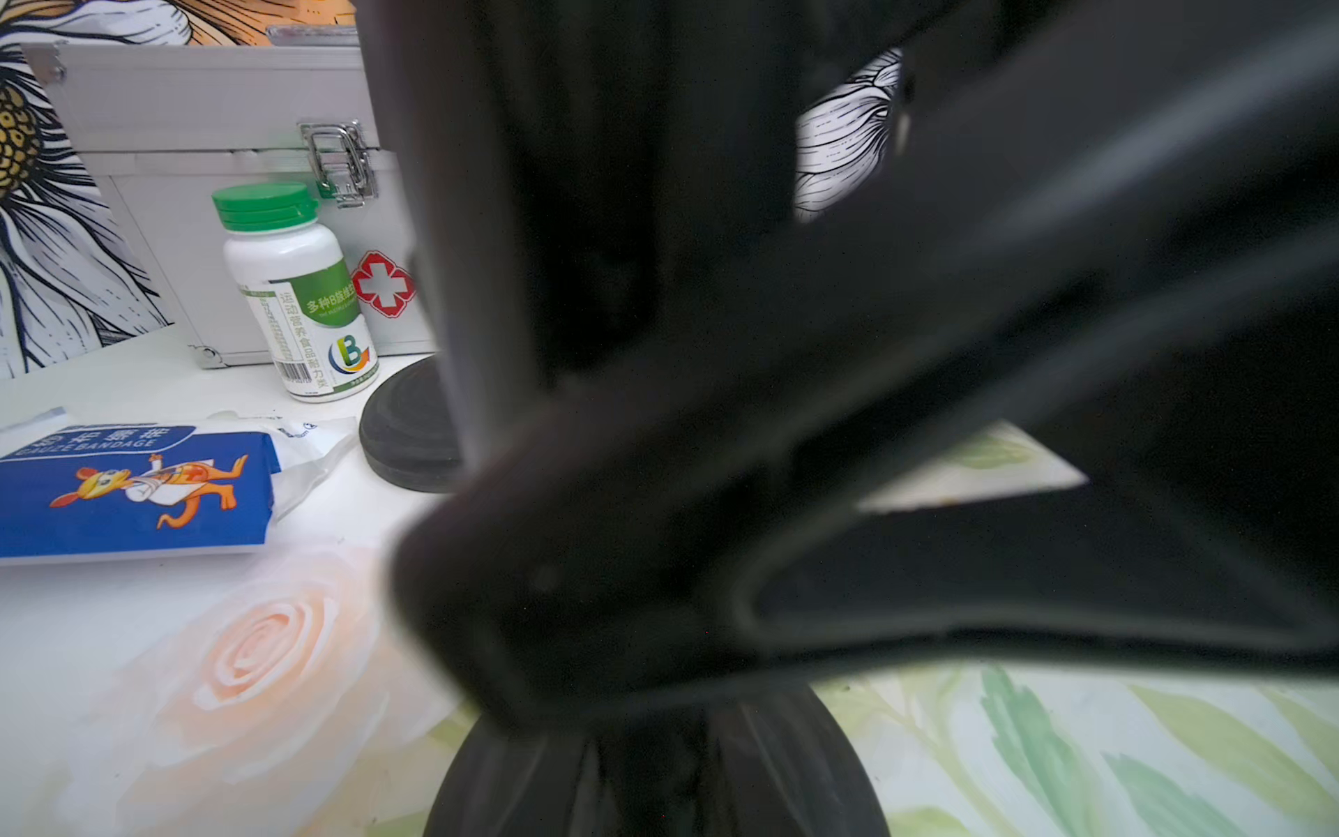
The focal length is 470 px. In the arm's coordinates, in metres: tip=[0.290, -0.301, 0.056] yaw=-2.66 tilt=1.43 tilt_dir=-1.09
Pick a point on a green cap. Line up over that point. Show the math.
Green cap: at (258, 207)
Spot straight below the gripper: (653, 793)
Gap right in the image ≈ -0.197 m
Gap up in the image ≈ 0.195 m
Image right, in the arm's axes = (cos(yaw), sin(yaw)) = (cos(-2.66), sin(-2.66)) = (-0.886, -0.463)
Image up, in the arm's axes = (-sin(yaw), cos(yaw)) = (0.463, -0.886)
Move = gap right · image right + gap up · image up = -0.197 · (-0.886, -0.463) + 0.195 · (0.463, -0.886) = (0.265, -0.082) m
New position = tip + move = (0.290, -0.301) + (0.265, -0.082) = (0.555, -0.383) m
Distance to move = √(0.265² + (-0.082)²) = 0.277 m
Lined up already (within 0.02 m)? 0.277 ≥ 0.02, so no
